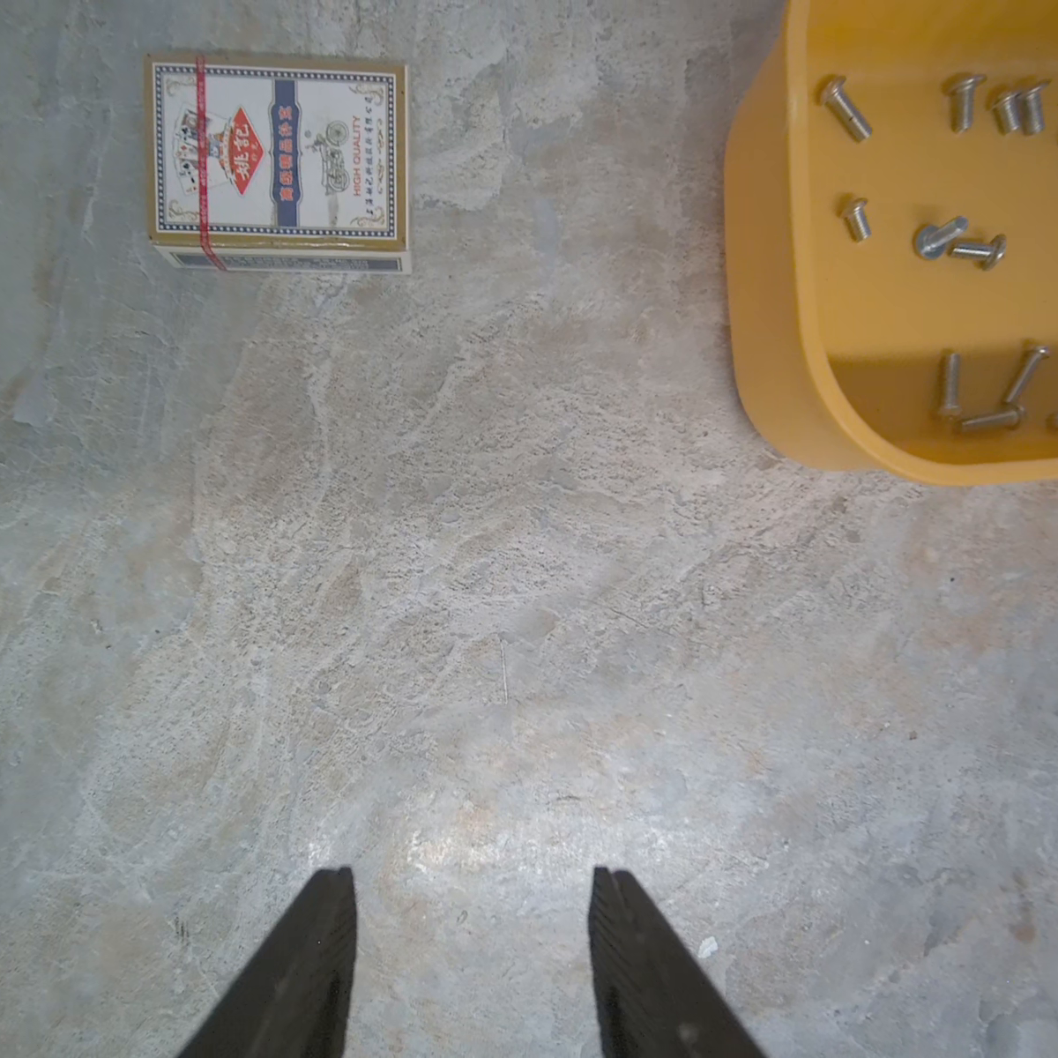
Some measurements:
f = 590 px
Looking at the box seen at x=302, y=119, how wide is it?
[a] 3.3 inches [b] 2.4 inches
a
